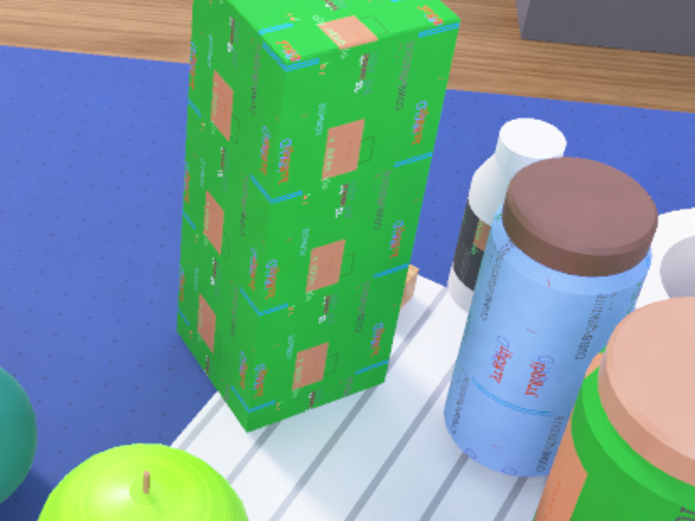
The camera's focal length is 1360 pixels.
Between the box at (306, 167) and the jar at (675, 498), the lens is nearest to the jar.
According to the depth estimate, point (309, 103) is 493 mm from the camera.
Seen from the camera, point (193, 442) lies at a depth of 598 mm.
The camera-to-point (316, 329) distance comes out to 583 mm.
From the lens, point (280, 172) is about 508 mm away.
